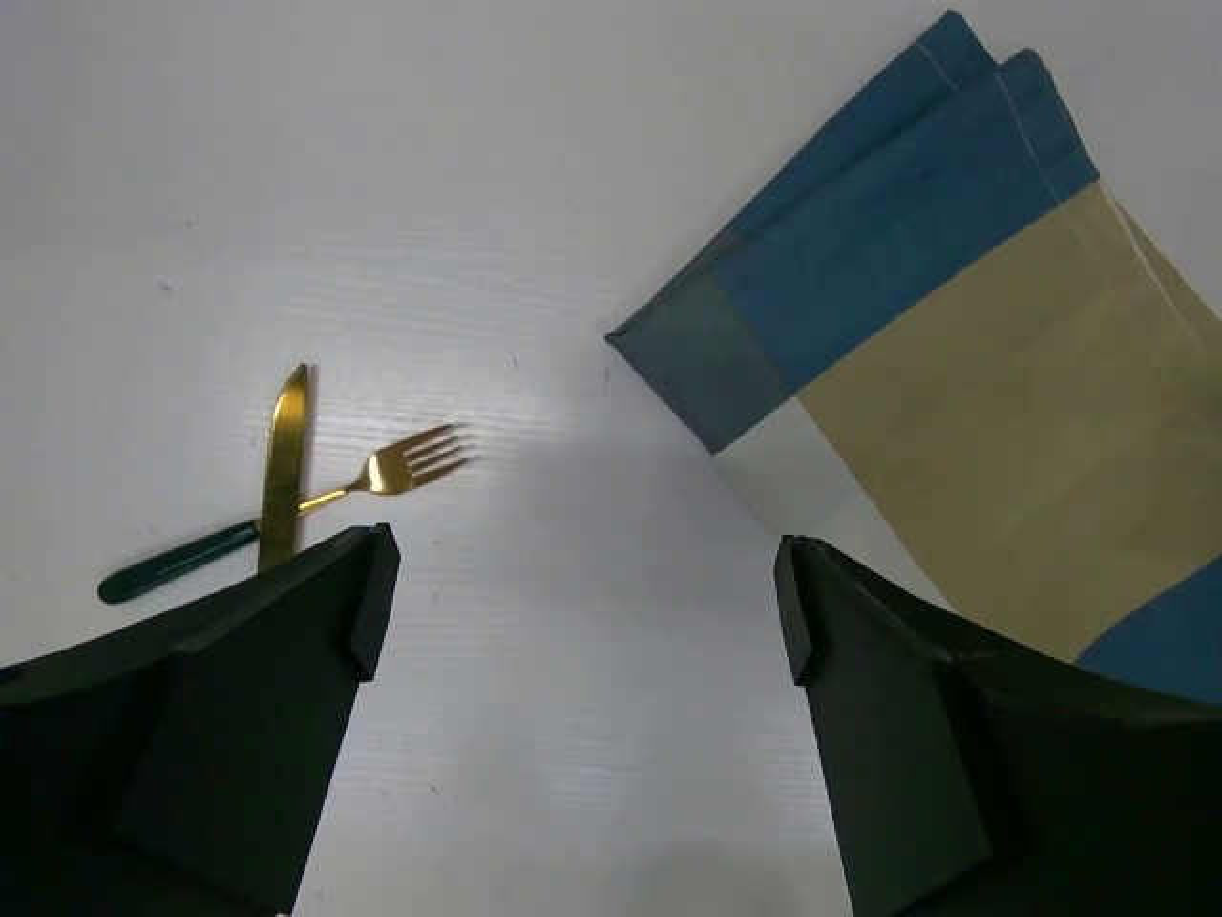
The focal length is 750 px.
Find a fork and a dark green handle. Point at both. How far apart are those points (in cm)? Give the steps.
Fork: pixel (426, 457), depth: about 36.2 cm
Dark green handle: pixel (134, 581), depth: about 35.9 cm
Offset in the image plane: about 15.4 cm
Depth offset = 36.2 - 35.9 = 0.3 cm
Straight-line distance = sqrt(offset in the image plane^2 + depth offset^2) = sqrt(15.4^2 + 0.3^2) = 15.4 cm
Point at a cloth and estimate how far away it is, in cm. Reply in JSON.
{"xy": [936, 354], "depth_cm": 36.5}
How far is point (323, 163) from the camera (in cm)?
35.3
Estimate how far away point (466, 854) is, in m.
0.376
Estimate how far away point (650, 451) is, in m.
0.365
